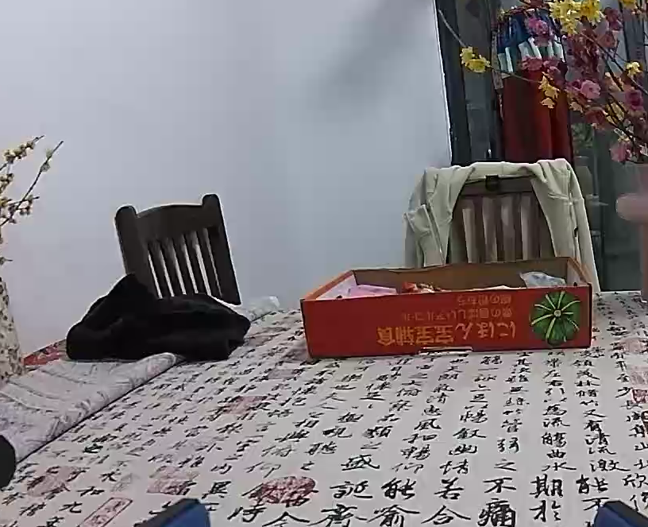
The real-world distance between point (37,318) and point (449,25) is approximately 1.843 meters.
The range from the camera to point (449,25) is 2.153 meters.
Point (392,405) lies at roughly 0.501 meters from the camera.
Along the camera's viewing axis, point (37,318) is 0.971 meters out.
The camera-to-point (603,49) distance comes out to 0.685 meters.
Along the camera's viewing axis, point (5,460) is 0.179 meters out.
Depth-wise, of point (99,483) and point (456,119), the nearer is point (99,483).
